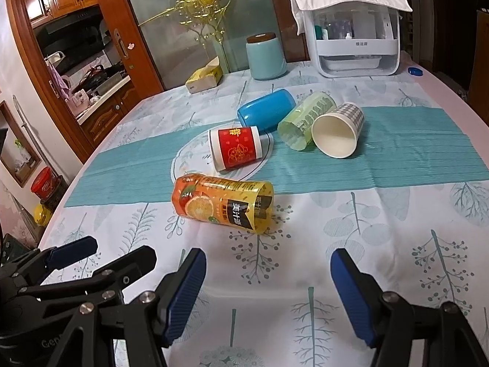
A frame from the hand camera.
[request] If the arm is centered on the red paper cup near (233,147) and needs to be centered on the white checked paper cup near (337,128), does it move right or left in the camera view?
[reply] right
[request] If the aim is to nudge the white checked paper cup near (337,128) so it ends up nearer the red paper cup near (233,147), should the gripper contact the white checked paper cup near (337,128) on its right or left side from the camera's perspective?
[reply] right
